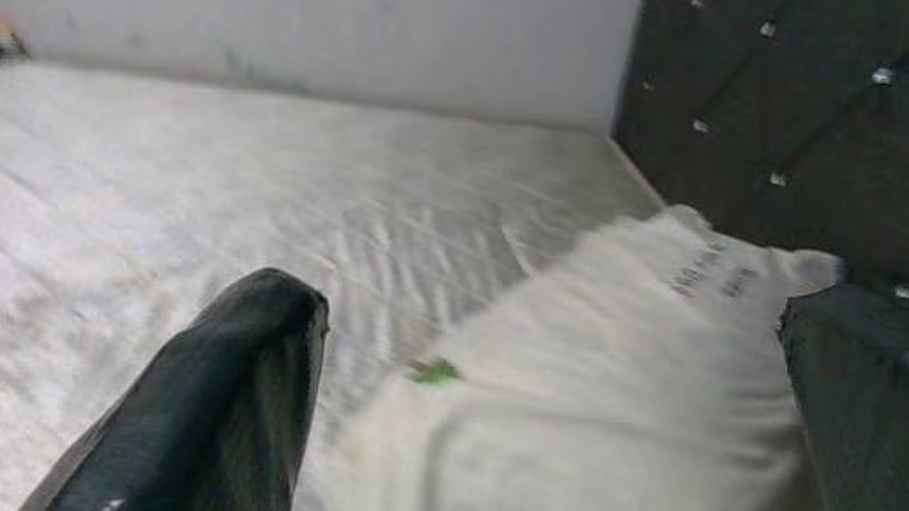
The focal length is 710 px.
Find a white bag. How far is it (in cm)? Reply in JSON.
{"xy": [558, 492], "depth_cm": 46.7}
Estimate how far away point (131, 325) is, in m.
0.732
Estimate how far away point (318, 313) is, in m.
0.099
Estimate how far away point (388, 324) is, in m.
0.811
